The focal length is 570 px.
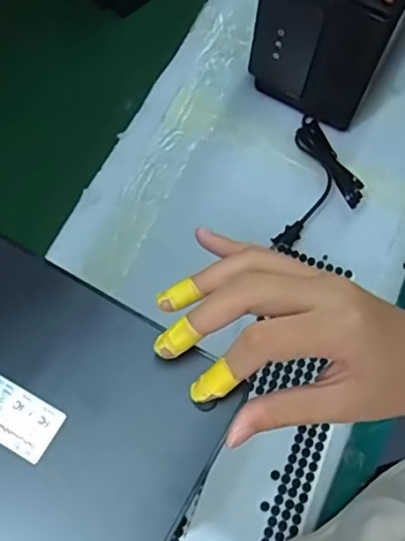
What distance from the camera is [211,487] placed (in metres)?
0.579

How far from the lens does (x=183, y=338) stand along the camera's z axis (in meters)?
0.259

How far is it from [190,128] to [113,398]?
51.3 centimetres

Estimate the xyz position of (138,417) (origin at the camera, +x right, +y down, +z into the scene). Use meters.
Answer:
(-0.030, 0.069, 0.266)

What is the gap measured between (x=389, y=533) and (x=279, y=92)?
520mm

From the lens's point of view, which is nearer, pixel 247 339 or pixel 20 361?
pixel 247 339

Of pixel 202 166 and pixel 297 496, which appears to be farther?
pixel 202 166

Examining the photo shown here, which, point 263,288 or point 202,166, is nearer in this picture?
point 263,288

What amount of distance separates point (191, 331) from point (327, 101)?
52.5 cm

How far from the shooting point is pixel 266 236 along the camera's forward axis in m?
0.666

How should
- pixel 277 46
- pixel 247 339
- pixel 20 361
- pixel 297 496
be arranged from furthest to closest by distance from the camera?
pixel 277 46 → pixel 297 496 → pixel 20 361 → pixel 247 339

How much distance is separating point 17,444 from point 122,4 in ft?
2.264

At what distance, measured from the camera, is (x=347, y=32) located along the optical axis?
1.979 ft

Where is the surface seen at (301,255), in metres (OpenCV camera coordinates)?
(0.115, -0.018, 0.667)

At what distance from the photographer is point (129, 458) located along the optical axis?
0.854 feet

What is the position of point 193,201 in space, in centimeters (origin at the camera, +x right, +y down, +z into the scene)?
(-1.0, -8.2, 69.0)

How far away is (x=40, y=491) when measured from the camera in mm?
254

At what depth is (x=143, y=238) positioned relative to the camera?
67.5cm

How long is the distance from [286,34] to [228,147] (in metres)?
0.146

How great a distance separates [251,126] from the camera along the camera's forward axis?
2.405 feet

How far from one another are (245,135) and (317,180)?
113mm

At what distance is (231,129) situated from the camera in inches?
28.81

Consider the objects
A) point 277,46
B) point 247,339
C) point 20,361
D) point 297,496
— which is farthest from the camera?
point 277,46
